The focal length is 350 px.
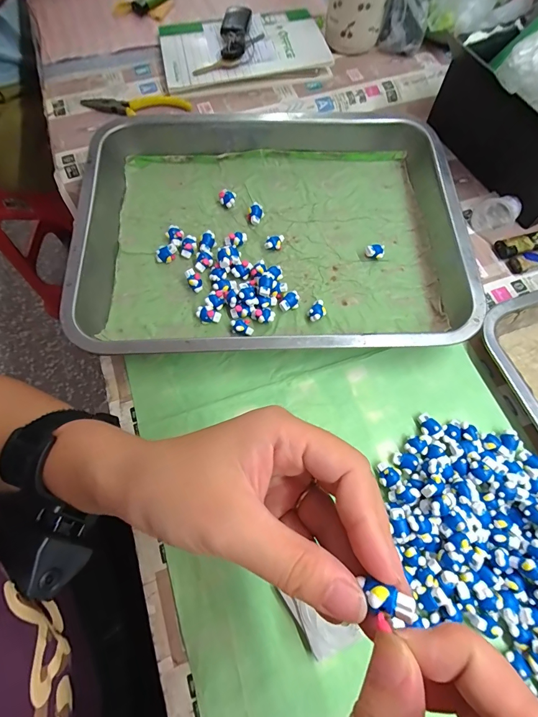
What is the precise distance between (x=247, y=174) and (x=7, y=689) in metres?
0.425

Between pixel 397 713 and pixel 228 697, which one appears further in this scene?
pixel 228 697

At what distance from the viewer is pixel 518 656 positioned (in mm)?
231

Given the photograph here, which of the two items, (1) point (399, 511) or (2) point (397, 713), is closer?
(2) point (397, 713)

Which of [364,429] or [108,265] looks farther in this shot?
[108,265]

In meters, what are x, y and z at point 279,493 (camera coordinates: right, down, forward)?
(0.005, 0.065, 0.168)

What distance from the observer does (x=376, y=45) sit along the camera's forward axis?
0.436m

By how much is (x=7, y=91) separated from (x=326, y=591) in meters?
1.027

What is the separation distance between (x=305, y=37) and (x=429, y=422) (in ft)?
1.489

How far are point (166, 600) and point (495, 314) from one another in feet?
1.150

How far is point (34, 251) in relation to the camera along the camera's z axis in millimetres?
1646

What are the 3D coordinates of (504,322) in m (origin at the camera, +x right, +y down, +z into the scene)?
(0.215, -0.033, 0.320)

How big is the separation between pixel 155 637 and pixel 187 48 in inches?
22.48

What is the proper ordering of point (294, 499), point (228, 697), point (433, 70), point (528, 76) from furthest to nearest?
1. point (433, 70)
2. point (528, 76)
3. point (228, 697)
4. point (294, 499)

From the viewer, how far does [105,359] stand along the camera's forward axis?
313mm

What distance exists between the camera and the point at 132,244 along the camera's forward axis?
35.5 cm

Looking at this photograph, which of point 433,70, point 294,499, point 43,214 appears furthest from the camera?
point 43,214

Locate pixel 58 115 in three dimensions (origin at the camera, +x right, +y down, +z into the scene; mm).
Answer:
(-258, -298, 428)

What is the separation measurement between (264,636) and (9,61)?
1069 millimetres

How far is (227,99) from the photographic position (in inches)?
15.96

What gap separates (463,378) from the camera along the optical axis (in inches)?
11.98

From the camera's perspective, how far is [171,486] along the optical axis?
0.146 m

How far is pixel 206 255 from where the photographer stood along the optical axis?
336 mm
